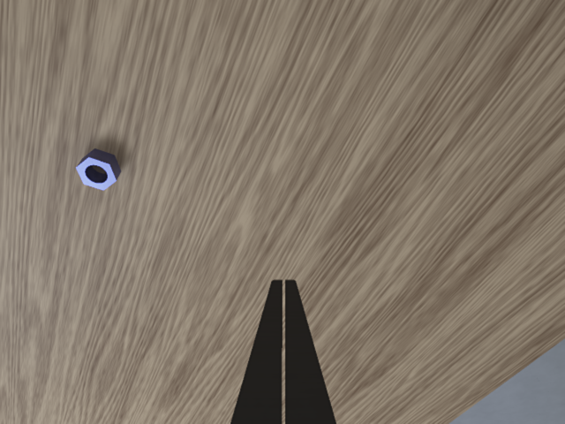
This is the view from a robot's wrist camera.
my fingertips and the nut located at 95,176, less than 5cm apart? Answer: nope
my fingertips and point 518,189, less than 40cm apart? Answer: yep
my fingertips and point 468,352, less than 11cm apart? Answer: nope
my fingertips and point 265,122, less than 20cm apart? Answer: yep
